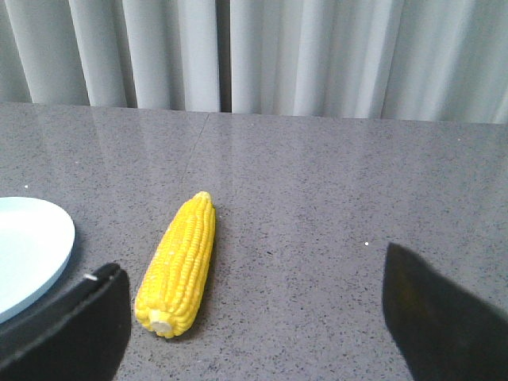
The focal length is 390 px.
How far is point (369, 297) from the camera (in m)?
0.363
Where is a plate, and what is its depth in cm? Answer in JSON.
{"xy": [37, 232], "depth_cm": 42.2}
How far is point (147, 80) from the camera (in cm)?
70.1
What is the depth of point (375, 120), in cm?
69.6
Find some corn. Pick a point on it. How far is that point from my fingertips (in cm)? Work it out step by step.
Where the fingertips would meet: at (261, 288), depth ~ 11.7 cm
Corn: at (170, 294), depth ~ 30.8 cm
Forward = object depth - fingertip depth = 30.8 - 11.7 = 19.1 cm
Right of the fingertips ~ -6.7 cm
Down from the fingertips ~ 5.7 cm
Distance = sqrt(forward**2 + right**2 + down**2) = sqrt(19.1**2 + (-6.7)**2 + 5.7**2) = 21.0 cm
